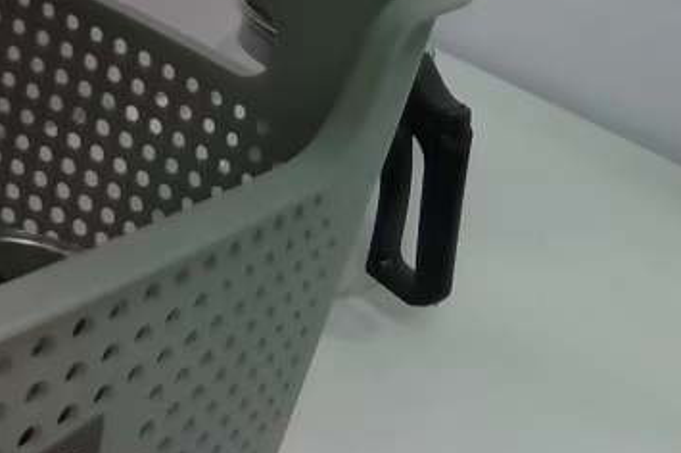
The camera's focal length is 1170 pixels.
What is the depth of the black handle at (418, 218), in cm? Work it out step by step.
Physical span ≈ 10.1 cm
Opposite edges: (405, 302), (442, 79)
Span in the image = √((442 − 405)² + (302 − 79)²) = 226 px
Depth = focal length × physical span / span in the image = 1170 × 10.1 / 226 = 52.3 cm
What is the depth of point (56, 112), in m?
0.42
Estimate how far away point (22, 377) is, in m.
0.21
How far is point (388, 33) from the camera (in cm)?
27.8
